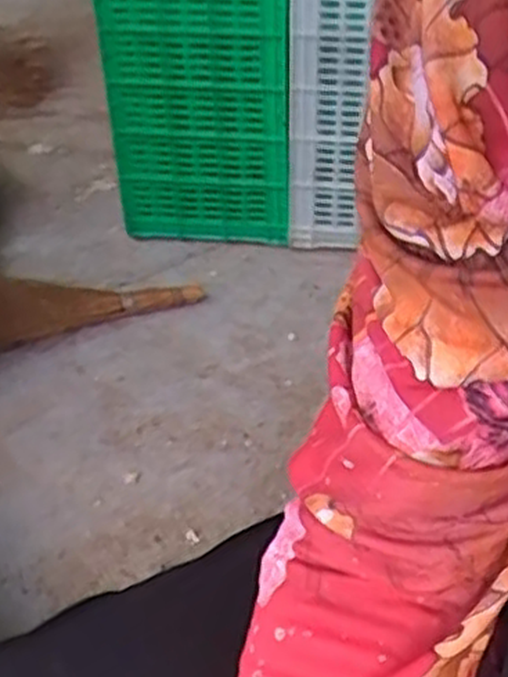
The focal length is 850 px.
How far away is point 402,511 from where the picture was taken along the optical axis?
0.285 metres

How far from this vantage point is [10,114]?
6.684ft

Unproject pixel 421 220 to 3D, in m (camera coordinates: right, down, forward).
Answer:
(0.051, -0.035, 0.255)

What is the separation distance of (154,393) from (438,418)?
1.010m

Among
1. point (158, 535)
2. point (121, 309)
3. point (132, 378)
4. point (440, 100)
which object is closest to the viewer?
point (440, 100)

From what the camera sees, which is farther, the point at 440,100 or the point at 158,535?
the point at 158,535

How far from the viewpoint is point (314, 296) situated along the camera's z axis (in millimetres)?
1426

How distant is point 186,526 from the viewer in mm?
1034

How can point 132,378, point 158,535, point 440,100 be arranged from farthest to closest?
point 132,378 > point 158,535 > point 440,100

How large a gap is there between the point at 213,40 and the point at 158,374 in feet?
1.862

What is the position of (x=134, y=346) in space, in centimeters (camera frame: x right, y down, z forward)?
(-18.7, 1.3, 134.0)

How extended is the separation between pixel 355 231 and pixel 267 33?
0.394 m

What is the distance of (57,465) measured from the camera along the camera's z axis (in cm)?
113.2

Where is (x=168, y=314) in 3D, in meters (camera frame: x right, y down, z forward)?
(-0.142, -0.039, 1.412)

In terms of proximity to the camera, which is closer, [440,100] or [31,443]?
[440,100]

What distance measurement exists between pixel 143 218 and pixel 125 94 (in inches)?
9.38

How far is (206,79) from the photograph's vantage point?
143.6 cm

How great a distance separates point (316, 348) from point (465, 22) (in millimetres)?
1038

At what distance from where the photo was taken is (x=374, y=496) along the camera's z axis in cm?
29.1

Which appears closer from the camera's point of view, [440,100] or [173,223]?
[440,100]

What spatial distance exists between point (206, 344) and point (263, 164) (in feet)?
1.296

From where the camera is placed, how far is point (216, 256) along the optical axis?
1.561m

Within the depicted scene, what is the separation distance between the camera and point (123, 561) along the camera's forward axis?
3.321 feet
